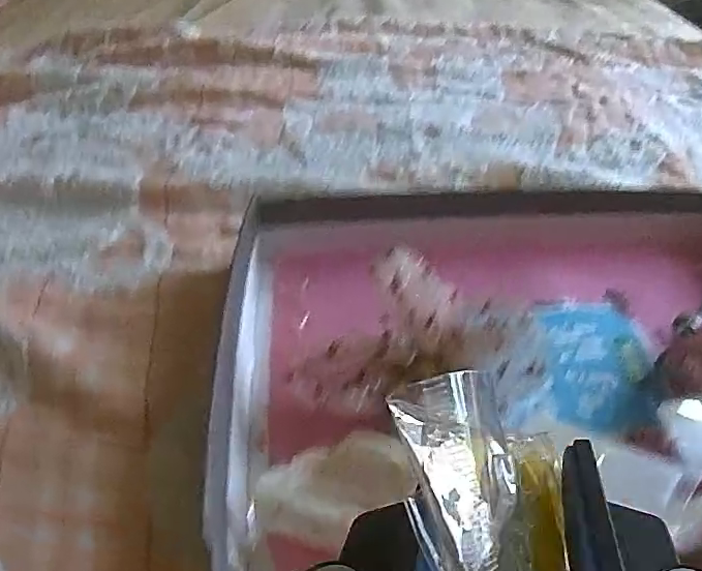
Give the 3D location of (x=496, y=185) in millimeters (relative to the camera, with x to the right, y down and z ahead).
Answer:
(97, -68, 419)

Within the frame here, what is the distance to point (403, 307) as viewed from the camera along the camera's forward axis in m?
0.276

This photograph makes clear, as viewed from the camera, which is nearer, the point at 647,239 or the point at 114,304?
the point at 114,304

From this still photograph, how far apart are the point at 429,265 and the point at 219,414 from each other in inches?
6.30

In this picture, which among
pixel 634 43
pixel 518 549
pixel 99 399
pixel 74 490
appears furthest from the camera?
pixel 634 43

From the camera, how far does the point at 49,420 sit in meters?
0.276

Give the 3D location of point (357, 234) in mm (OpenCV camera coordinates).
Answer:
(3, -29, 363)

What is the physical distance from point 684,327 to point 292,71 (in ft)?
1.408

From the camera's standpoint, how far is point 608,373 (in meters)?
0.285

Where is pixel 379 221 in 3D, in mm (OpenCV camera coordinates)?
(16, -36, 361)

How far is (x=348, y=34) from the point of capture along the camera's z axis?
643 mm

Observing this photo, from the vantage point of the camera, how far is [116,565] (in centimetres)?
22.4

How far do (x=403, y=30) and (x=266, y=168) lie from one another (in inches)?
12.33

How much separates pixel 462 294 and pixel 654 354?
0.349 feet

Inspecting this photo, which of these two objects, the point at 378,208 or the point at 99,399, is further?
the point at 378,208

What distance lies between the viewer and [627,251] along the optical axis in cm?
36.3

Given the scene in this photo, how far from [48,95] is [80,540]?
0.474m

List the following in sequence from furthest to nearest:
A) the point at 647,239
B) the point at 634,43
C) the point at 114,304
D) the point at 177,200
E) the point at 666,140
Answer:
1. the point at 634,43
2. the point at 666,140
3. the point at 177,200
4. the point at 647,239
5. the point at 114,304

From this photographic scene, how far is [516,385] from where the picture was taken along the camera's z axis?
0.829 ft

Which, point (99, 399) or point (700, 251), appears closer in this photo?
point (99, 399)

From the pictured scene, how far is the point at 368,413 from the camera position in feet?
0.840

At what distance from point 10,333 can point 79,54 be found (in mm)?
447

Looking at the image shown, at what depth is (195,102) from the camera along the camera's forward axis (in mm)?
523
